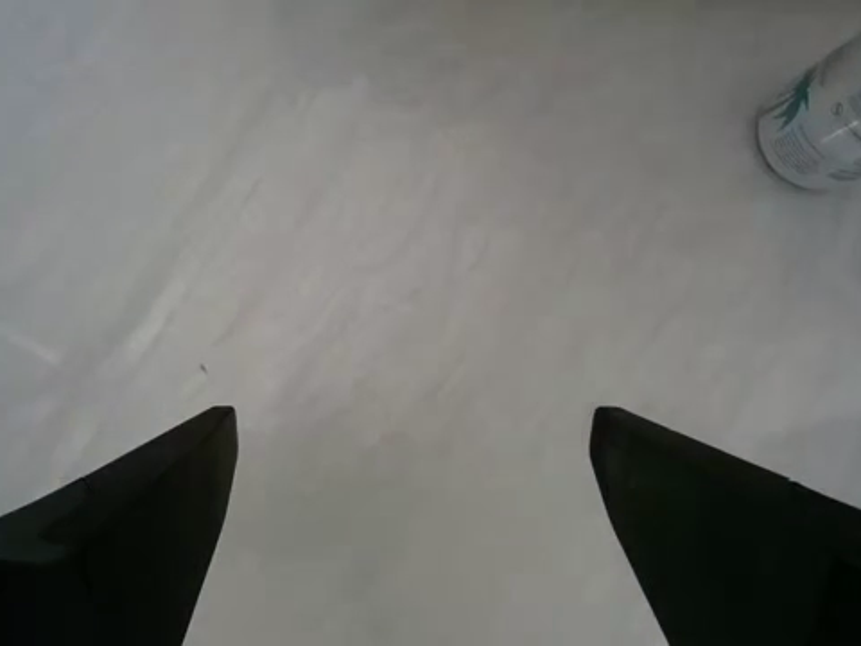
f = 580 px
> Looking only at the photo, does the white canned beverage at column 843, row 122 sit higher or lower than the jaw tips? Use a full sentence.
The white canned beverage at column 843, row 122 is higher in the photo.
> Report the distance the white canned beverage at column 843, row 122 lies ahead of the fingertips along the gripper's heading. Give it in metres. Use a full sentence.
The approach depth from the fingertips to the white canned beverage at column 843, row 122 is about 0.157 metres.
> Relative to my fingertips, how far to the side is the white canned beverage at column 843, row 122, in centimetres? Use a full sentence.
To line the gripper up with the white canned beverage at column 843, row 122, it needs to move 19.1 centimetres right.
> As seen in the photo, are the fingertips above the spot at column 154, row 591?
Yes.
